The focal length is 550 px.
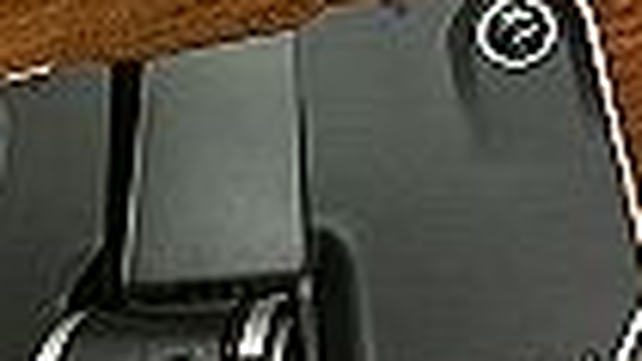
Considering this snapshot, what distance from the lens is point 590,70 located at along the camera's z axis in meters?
0.404

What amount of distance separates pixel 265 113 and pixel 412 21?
0.150 m

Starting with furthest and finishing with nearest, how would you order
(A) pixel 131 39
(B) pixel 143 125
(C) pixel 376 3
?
(A) pixel 131 39, (B) pixel 143 125, (C) pixel 376 3

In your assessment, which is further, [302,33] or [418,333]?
[302,33]

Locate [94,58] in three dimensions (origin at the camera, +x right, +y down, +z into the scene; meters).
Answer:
(-0.346, -0.187, 0.821)

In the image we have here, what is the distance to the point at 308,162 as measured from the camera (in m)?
0.448

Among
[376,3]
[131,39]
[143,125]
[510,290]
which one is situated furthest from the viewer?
[131,39]

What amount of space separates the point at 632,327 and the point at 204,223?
0.328m

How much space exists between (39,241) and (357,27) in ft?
1.150

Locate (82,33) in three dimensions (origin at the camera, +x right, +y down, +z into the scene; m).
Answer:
(-0.371, -0.229, 0.832)

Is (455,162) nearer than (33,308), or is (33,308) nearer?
(455,162)

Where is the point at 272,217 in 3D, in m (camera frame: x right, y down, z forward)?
(-0.041, 0.030, 0.465)

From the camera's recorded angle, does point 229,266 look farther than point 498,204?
Yes

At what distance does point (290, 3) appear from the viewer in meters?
0.745

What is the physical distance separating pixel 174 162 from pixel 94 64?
5.20 inches

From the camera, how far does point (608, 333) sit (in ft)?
1.229

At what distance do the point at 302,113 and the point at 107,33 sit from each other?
504 millimetres

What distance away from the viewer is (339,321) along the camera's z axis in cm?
40.8

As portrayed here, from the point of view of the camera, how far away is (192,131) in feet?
1.690

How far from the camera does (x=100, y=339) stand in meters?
0.372

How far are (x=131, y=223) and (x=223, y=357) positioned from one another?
0.214m

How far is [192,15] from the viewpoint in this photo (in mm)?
785

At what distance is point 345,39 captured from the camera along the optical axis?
0.457 metres
